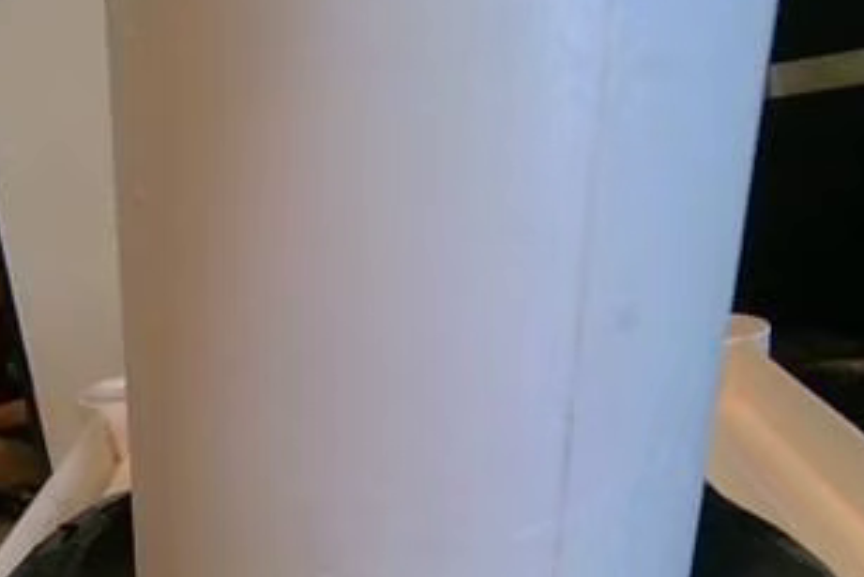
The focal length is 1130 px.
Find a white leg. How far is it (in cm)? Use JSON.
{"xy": [440, 7], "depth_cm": 5.4}
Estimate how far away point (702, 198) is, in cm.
6.1
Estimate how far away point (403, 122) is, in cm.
5.5
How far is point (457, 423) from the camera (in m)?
0.058
